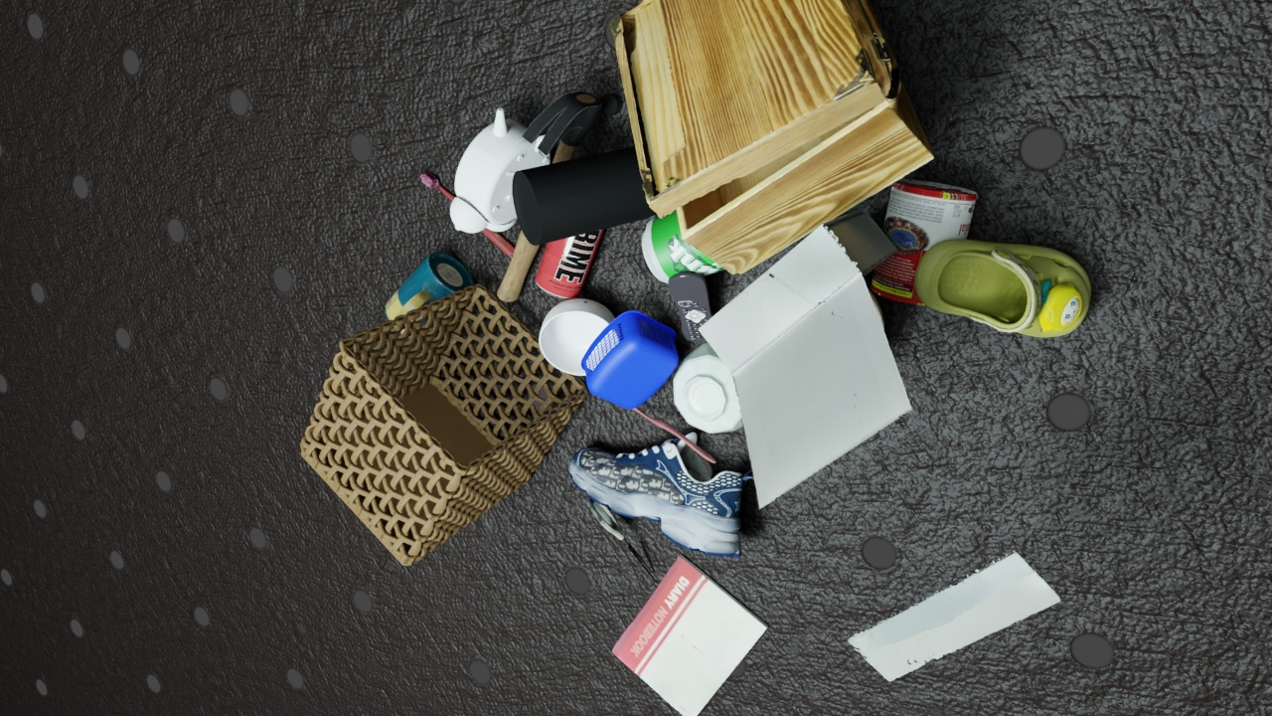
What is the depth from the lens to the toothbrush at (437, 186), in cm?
125.8
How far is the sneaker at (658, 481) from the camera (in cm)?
118.1
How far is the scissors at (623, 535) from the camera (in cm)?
124.5
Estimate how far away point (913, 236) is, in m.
0.917
